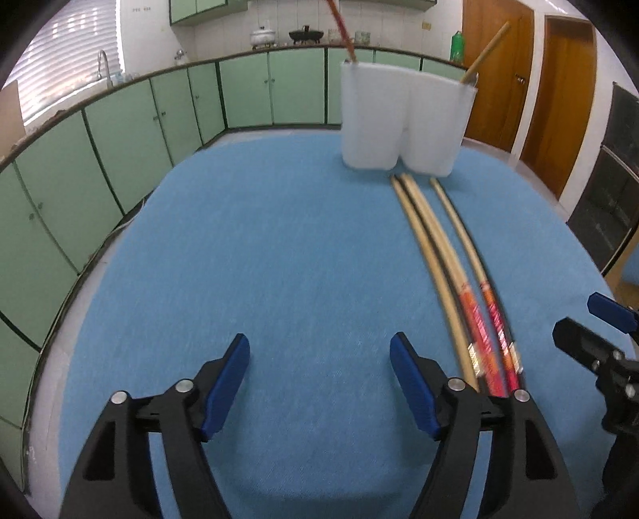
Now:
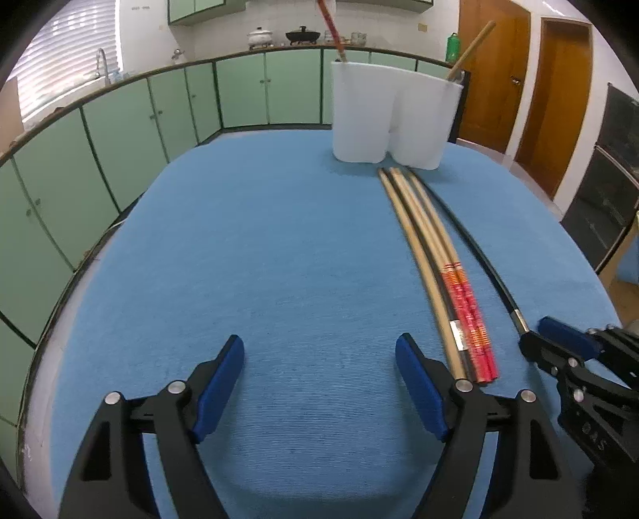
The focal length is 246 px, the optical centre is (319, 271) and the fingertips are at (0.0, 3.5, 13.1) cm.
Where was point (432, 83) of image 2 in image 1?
[445, 86]
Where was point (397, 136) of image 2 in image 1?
[408, 141]
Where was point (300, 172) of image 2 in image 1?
[308, 178]
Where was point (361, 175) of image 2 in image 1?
[373, 182]
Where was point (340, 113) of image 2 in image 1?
[350, 116]
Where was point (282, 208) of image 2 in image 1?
[290, 219]
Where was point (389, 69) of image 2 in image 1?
[401, 70]
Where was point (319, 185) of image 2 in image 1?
[329, 193]
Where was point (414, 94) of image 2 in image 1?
[426, 96]
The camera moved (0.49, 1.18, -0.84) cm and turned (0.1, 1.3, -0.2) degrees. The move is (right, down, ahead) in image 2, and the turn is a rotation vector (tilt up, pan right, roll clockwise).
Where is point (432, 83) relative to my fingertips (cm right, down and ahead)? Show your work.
Same point in image 1: (445, 86)
Lens distortion: too large to triangulate
Estimated depth: about 17.9 cm
Right of the camera: about 11.7 cm
Down from the camera: about -19.6 cm
From the fingertips = (right, down, depth) - fingertips = (11.7, -19.6, 17.9) - (0.0, 3.5, 13.1) = (11.7, -23.1, 4.8) cm
Between the fingers? no
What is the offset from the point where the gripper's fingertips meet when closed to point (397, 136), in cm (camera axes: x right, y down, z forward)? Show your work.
Same point in image 1: (408, 141)
Lens distortion: too large to triangulate
Estimated depth: about 25.0 cm
Right of the camera: about 9.2 cm
Down from the camera: about -16.1 cm
From the fingertips = (right, down, depth) - fingertips = (9.2, -16.1, 25.0) - (0.0, 3.5, 13.1) = (9.2, -19.6, 11.9) cm
Between the fingers? no
